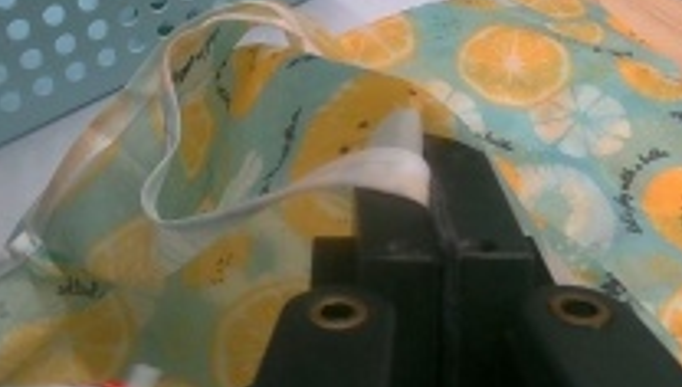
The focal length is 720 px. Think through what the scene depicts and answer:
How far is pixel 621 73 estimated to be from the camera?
0.32 metres

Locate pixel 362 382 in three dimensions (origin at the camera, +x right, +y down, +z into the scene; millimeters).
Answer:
(2, 16, 62)

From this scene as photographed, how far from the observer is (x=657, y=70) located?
332 mm

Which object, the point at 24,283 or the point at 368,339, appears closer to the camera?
the point at 368,339

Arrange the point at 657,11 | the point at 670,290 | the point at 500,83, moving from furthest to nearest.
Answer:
the point at 657,11 → the point at 500,83 → the point at 670,290

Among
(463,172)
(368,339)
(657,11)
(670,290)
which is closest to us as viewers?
(368,339)

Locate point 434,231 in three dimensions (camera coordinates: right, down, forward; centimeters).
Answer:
(1.1, 0.4, 8.7)

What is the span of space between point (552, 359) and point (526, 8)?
1.056 ft

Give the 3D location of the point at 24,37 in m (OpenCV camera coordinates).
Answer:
(-0.125, -0.062, 0.281)

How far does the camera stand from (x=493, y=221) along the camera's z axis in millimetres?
85

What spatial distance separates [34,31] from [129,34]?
0.04 meters

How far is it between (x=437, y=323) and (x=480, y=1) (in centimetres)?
30.3

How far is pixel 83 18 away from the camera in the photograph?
0.955 ft

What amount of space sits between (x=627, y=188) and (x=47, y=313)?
0.716 ft

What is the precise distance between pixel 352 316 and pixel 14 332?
19.0 cm

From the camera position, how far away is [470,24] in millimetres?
343

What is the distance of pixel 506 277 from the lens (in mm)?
79

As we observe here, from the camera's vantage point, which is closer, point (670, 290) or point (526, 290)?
point (526, 290)

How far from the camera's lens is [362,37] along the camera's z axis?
1.105ft

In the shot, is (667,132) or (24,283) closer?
(24,283)

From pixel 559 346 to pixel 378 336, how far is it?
0.02 m

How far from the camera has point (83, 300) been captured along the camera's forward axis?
0.765 ft

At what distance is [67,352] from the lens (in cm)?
22.7
